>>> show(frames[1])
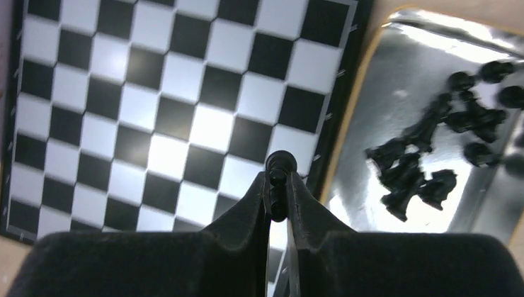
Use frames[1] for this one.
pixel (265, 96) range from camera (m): 0.23
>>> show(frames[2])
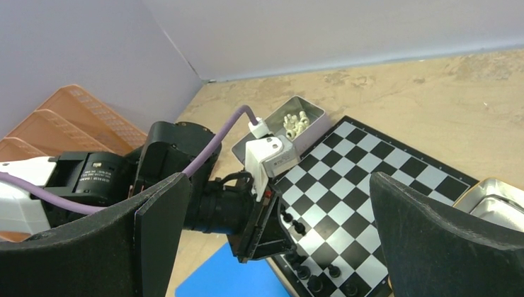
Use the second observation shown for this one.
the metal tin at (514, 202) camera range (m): 0.35
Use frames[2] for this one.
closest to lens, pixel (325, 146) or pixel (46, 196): pixel (46, 196)
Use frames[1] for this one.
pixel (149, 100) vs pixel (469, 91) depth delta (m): 0.04
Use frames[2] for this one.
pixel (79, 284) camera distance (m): 0.07
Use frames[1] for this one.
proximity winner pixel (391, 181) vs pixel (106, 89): pixel (391, 181)
